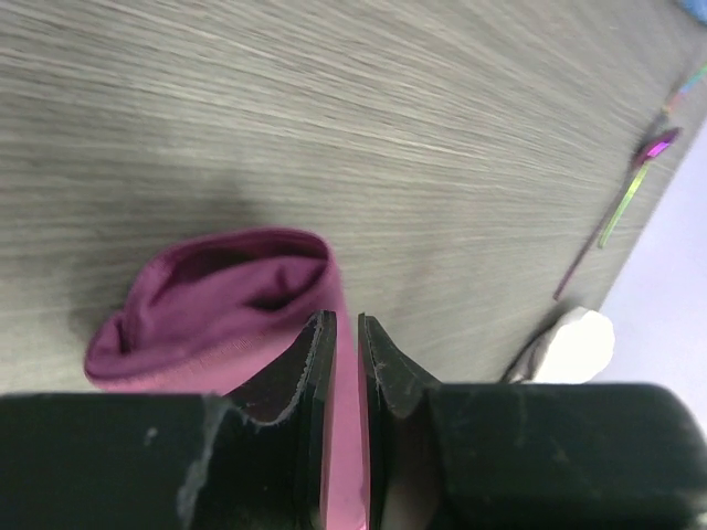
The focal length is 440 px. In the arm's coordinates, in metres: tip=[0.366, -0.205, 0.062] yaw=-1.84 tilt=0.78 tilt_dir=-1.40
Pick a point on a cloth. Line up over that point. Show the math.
Cloth: pixel (222, 303)
Where the gripper would land: (320, 302)
Gap right in the image ≈ -0.029 m
Gap up in the image ≈ 0.003 m
Image right, in the arm's axes = (cos(yaw), sin(yaw)) = (cos(-1.84), sin(-1.84)) = (-0.266, -0.964)
Image up, in the arm's axes = (-sin(yaw), cos(yaw)) = (0.964, -0.266)
Move = gap right × image right + gap up × image up = -0.029 × (-0.266, -0.964) + 0.003 × (0.964, -0.266) = (0.011, 0.027) m
Goal = tip + move = (0.366, -0.205) + (0.011, 0.027) = (0.377, -0.178) m
Length of the move = √(0.011² + 0.027²) = 0.029 m
Lined up already (within 0.02 m)? 0.029 ≥ 0.02, so no
